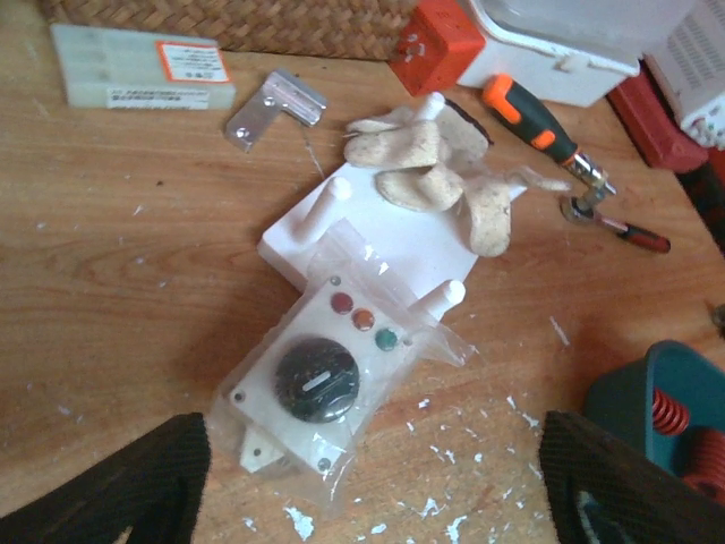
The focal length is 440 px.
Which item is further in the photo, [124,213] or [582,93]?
[582,93]

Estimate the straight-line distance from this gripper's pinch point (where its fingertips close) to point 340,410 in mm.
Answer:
105

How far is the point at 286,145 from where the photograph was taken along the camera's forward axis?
0.32 metres

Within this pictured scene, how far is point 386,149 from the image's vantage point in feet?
1.02

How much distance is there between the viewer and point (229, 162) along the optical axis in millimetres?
290

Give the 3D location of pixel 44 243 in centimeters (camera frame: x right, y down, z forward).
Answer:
(-16.4, -1.7, 22.0)

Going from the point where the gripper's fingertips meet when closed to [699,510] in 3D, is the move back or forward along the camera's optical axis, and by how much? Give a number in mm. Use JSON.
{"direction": "back", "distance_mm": 42}

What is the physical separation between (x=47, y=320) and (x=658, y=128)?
2.215 ft

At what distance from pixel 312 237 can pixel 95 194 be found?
0.398 feet

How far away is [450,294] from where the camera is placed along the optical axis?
0.749 feet

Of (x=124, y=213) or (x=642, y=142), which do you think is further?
(x=642, y=142)

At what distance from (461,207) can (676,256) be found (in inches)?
14.01

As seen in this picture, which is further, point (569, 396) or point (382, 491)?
point (569, 396)

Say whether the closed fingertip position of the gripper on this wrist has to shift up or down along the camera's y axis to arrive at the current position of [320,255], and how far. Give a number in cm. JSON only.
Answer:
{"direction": "up", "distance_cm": 4.6}

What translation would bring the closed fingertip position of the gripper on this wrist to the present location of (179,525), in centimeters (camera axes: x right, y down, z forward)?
(-3.7, 1.3, -1.3)

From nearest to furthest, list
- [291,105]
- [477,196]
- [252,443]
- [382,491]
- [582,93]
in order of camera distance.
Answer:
[252,443] → [382,491] → [477,196] → [291,105] → [582,93]

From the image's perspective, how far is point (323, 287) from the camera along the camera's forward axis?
226mm

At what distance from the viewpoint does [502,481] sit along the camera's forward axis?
0.919 feet

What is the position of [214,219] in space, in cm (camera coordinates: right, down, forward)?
(-9.5, -3.5, 26.8)

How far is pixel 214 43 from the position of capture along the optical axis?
304mm

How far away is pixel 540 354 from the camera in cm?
34.5

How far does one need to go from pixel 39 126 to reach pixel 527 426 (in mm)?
356

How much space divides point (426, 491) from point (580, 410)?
0.509 ft

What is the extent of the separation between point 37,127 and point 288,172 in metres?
0.14

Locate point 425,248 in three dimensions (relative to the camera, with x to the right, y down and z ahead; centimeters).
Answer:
(3.9, -2.0, 31.6)

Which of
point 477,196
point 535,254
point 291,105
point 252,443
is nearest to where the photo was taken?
point 252,443

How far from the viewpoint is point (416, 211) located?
32.7 centimetres
